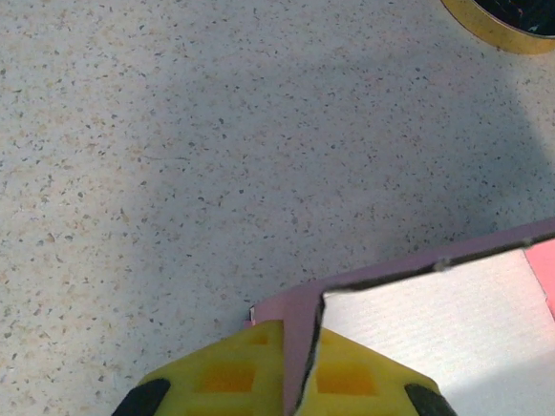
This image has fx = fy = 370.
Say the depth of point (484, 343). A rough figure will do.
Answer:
About 24 cm
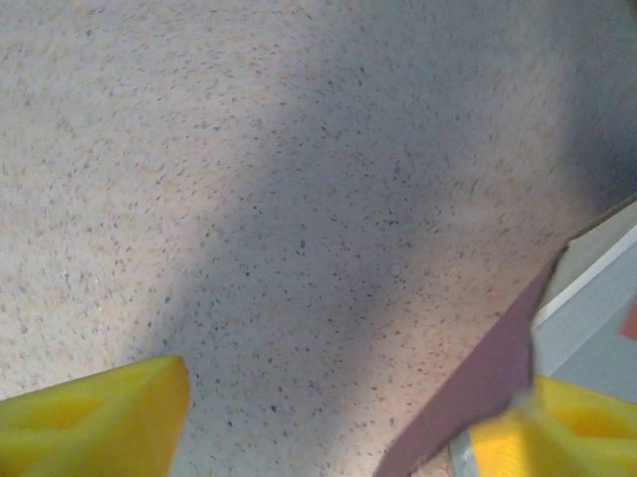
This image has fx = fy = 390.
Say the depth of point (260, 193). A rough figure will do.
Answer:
About 27 cm
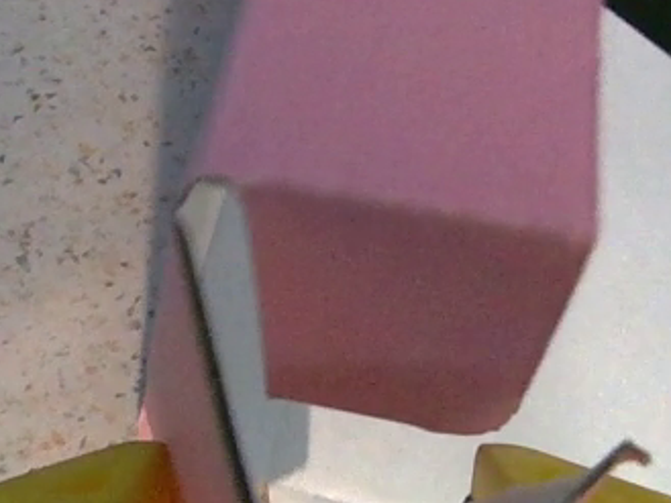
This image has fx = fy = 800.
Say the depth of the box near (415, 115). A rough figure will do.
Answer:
About 6 cm
